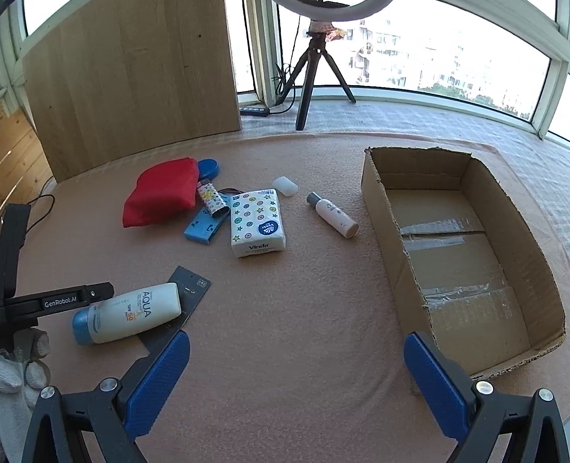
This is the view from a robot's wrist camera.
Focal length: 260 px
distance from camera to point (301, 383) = 0.183 m
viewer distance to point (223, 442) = 0.151 m
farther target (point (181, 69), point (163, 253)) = Point (181, 69)
